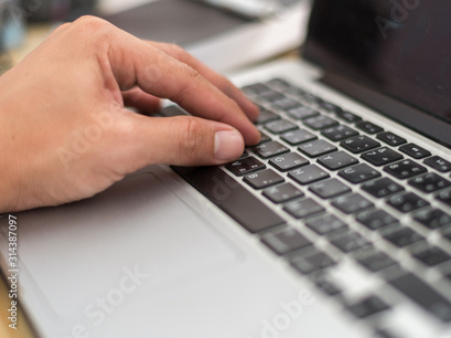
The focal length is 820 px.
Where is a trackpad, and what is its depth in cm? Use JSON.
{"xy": [119, 243], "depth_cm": 39.2}
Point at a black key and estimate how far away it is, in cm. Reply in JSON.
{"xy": [232, 198], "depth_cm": 41.9}
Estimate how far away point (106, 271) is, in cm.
37.7
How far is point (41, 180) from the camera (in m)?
0.412
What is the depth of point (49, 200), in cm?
42.0
